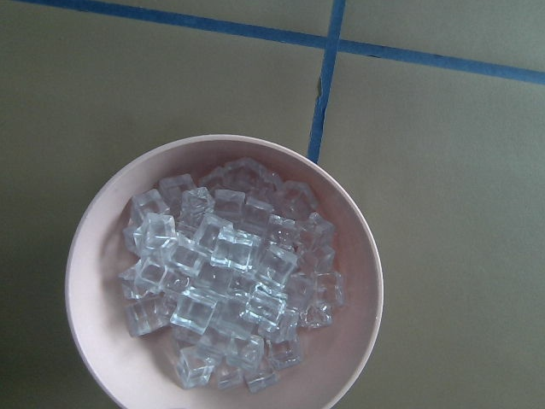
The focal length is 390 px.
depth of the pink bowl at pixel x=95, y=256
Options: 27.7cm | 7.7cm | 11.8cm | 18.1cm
27.7cm

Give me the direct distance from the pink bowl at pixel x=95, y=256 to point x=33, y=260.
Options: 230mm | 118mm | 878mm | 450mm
118mm

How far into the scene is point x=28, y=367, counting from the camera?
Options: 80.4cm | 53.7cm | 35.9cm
35.9cm

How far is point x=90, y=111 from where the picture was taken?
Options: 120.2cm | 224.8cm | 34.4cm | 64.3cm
34.4cm

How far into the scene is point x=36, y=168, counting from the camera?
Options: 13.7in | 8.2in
13.7in

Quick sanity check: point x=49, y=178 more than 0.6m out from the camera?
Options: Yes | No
No

